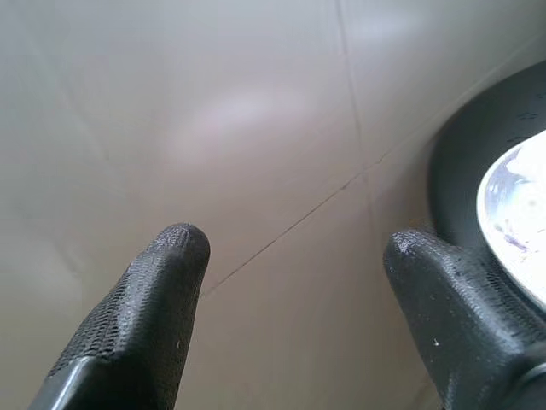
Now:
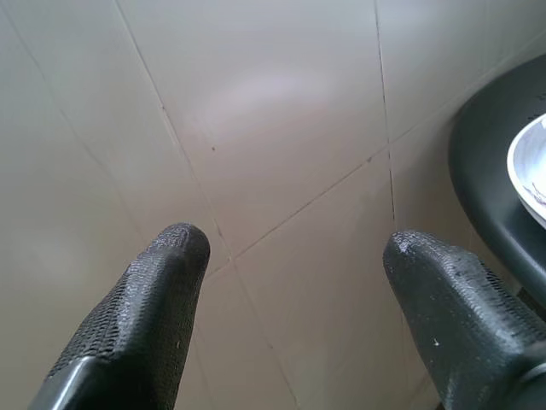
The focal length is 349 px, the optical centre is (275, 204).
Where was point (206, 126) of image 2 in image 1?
[162, 163]
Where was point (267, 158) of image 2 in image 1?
[231, 191]
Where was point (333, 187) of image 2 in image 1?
[307, 215]
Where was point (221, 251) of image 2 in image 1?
hidden
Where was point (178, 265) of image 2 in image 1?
on the gripper
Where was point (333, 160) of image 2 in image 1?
[305, 187]
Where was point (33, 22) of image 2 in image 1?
out of view
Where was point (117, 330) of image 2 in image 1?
on the gripper
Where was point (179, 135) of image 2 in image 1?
[131, 173]
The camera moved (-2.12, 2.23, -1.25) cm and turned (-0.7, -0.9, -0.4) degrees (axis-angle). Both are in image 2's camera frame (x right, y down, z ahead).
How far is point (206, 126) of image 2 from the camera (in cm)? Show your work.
Same point in image 1: (162, 163)
Lens distortion: small
With the camera's turn undone = (162, 163) rotated by (0.7, 0.9, 0.4) degrees = (168, 158)
Disparity in x = 168 - 206 = -38 px
Pixels from centre = 168 - 275 = -107 px
Depth = (focal length × move right - pixels from centre × move ahead) / disparity = (349 × (-2.12) - (-107) × (-1.25)) / (-38) = (-739.88 - 133.75) / (-38) = -873.63 / (-38) = 23.0 cm
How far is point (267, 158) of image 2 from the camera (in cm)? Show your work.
Same point in image 1: (231, 191)
Lens distortion: small
With the camera's turn undone = (231, 191) rotated by (0.7, 0.9, 0.4) degrees = (237, 186)
Disparity in x = 237 - 267 = -30 px
Pixels from centre = 237 - 275 = -38 px
Depth = (focal length × move right - pixels from centre × move ahead) / disparity = (349 × (-2.12) - (-38) × (-1.25)) / (-30) = (-739.88 - 47.5) / (-30) = -787.38 / (-30) = 26.2 cm
